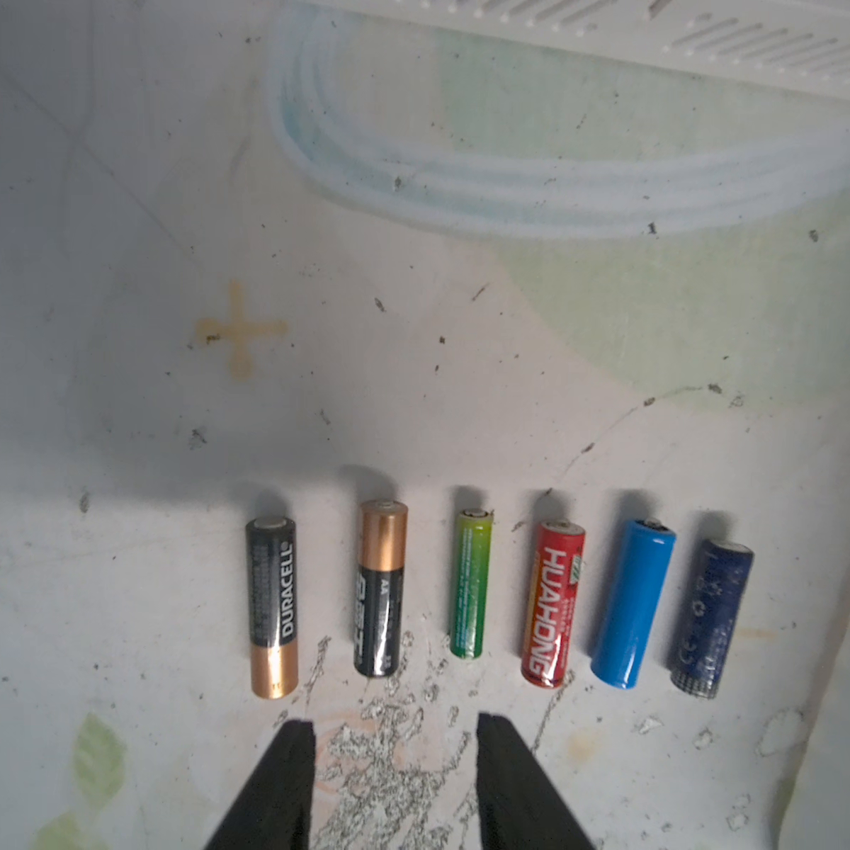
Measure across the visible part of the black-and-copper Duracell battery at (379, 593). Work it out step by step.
True size ≈ 4.9 cm
Opposite edges: (375, 677), (384, 499)
Size in pixels = √((384 - 375)² + (677 - 499)²) = 178 px
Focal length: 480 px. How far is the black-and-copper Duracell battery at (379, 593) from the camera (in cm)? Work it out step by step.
Distance from the camera = focal length · true size / size in pixels = 480 · 4.9 / 178 = 13.2 cm
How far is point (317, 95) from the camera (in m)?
0.119
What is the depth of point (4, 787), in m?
0.149
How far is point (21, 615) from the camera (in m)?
0.139
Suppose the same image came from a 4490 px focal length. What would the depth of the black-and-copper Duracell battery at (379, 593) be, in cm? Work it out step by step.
Distance from the camera = focal length · true size / size in pixels = 4490 · 4.9 / 178 = 123.6 cm
